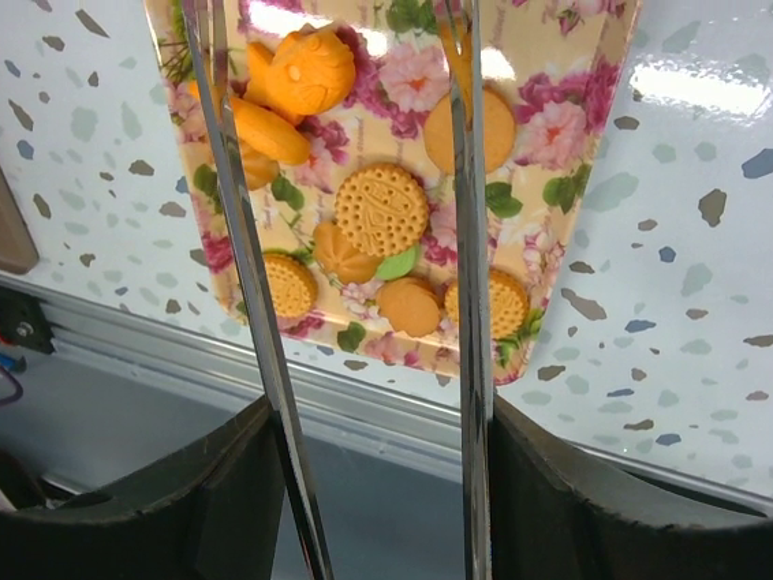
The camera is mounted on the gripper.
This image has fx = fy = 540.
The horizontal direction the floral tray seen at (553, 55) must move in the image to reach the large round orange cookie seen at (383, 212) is left.
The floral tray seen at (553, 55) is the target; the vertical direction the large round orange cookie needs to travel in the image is up.
